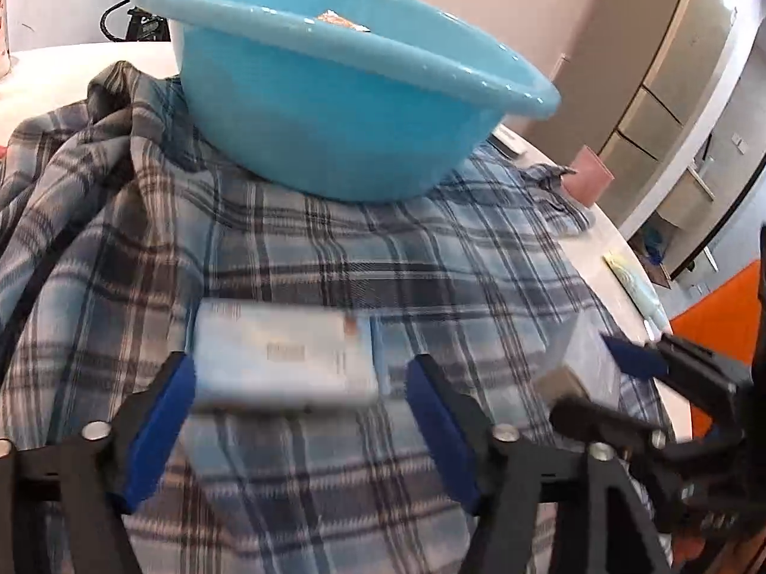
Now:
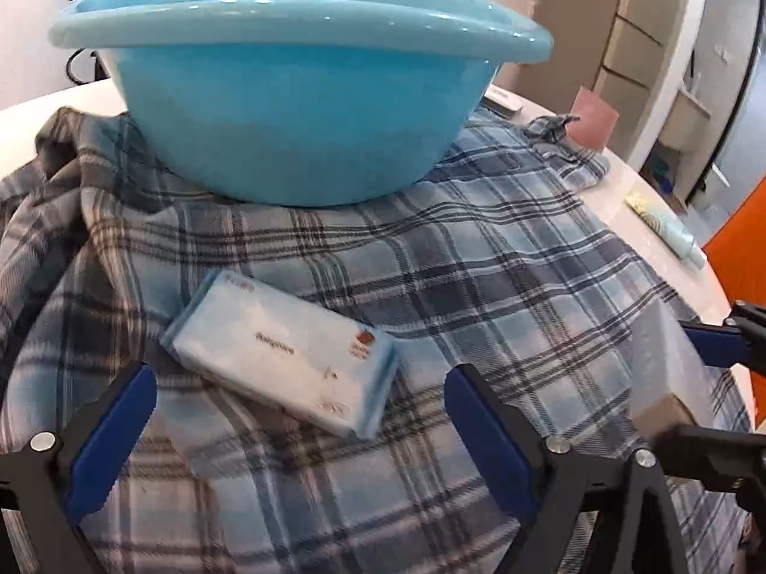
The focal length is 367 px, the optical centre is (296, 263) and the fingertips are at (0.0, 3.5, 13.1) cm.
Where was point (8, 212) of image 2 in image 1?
[49, 143]
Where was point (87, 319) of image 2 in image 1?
[117, 251]
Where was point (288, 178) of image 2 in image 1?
[309, 169]
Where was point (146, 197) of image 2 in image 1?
[185, 157]
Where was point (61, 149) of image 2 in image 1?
[109, 98]
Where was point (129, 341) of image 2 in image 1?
[154, 275]
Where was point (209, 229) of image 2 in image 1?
[235, 198]
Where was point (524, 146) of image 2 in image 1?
[518, 186]
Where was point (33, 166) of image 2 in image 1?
[79, 107]
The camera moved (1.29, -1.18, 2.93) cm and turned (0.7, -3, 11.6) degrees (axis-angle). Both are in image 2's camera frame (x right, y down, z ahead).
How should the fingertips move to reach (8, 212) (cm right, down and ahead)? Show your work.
Match in image 1: (49, 143)
Lens distortion: too large to triangulate
Depth ≈ 17.1 cm
Right of the camera ≈ -17.6 cm
Down from the camera ≈ -3.1 cm
Offset = (right, down, depth) - fingertips = (-17.6, -3.1, 17.1) - (0.0, 3.5, 13.1) = (-17.6, -6.6, 4.0) cm
Would closing now pinch that exact spot? no
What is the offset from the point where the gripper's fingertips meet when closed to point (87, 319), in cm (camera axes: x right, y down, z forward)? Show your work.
Match in image 1: (117, 251)
Lens distortion: too large to triangulate
Depth ≈ 14.1 cm
Right of the camera ≈ -9.2 cm
Down from the camera ≈ 2.5 cm
Offset = (right, down, depth) - fingertips = (-9.2, 2.5, 14.1) - (0.0, 3.5, 13.1) = (-9.2, -1.0, 1.0) cm
Would closing now pinch that exact spot? no
